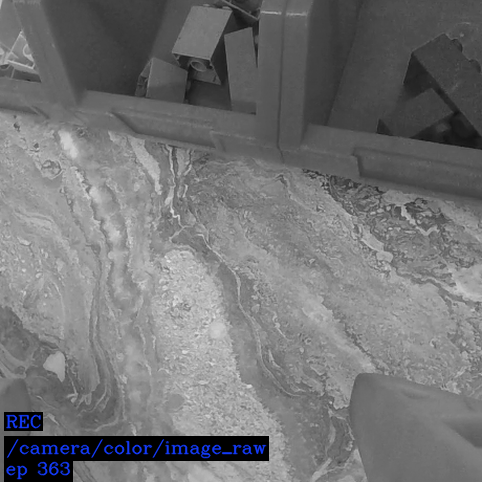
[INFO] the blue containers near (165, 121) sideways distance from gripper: 0.5 inches left
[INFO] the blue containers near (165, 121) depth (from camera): 10.0 inches
